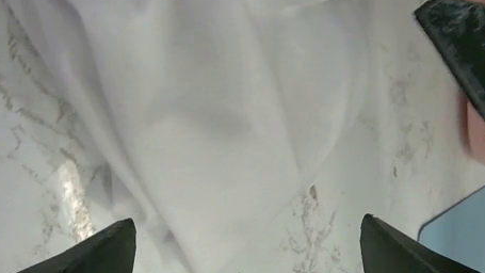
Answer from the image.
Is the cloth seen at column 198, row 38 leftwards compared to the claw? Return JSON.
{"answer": true}
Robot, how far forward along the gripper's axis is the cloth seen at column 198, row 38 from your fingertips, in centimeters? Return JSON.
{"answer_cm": 10.3}
